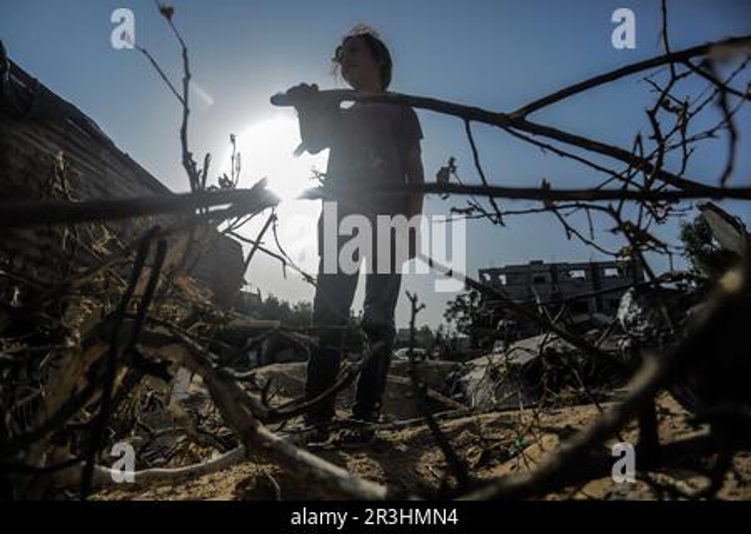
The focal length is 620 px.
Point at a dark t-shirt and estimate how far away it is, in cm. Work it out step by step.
Position in the image: (371, 154)
Edge pixels: (356, 211), (384, 104)
Apparent span = sqrt((384 - 356)^2 + (211 - 104)^2) = 111 px
Real span ≈ 44.5 cm
Depth = focal length * real span / apparent span = 620 * 44.5 / 111 = 248.6 cm
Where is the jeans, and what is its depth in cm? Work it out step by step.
Position in the image: (334, 337)
Edge pixels: (327, 421), (334, 237)
Apparent span = sqrt((334 - 327)^2 + (421 - 237)^2) = 184 px
Real span ≈ 67.6 cm
Depth = focal length * real span / apparent span = 620 * 67.6 / 184 = 227.8 cm
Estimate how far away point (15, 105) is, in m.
2.33
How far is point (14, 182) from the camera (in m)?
2.29
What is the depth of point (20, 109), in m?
2.35
